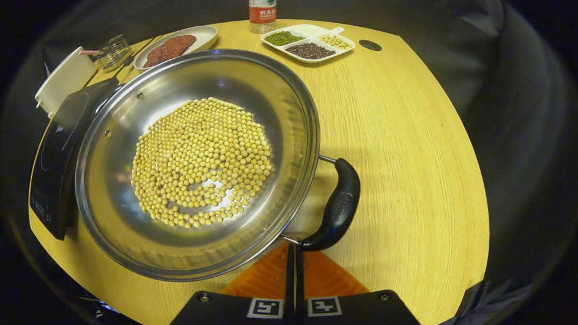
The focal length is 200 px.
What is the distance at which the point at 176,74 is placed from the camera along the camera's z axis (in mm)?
212

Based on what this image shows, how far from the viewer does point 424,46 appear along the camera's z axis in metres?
0.374

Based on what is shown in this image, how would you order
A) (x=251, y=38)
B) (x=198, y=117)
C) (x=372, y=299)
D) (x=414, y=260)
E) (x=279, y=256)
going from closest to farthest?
(x=372, y=299) → (x=279, y=256) → (x=414, y=260) → (x=198, y=117) → (x=251, y=38)

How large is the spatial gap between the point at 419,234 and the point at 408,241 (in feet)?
0.057

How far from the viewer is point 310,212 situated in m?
0.183

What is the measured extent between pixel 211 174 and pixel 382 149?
0.649 feet

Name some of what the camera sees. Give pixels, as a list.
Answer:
- black induction cooktop [54,160]

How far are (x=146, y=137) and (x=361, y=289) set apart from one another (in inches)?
11.33

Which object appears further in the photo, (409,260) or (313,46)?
(313,46)

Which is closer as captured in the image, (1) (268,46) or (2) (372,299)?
(2) (372,299)

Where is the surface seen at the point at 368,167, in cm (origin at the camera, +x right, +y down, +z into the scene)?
(8.9, 0.6, 20.8)

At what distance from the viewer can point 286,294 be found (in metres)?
0.076

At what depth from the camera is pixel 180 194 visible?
0.590ft

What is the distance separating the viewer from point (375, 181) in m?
0.200

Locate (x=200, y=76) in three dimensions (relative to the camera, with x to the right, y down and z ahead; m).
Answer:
(-0.119, -0.132, 0.220)

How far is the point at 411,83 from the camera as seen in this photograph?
0.283 meters

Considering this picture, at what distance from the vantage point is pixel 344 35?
360 millimetres

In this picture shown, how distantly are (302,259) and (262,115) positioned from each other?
0.169m
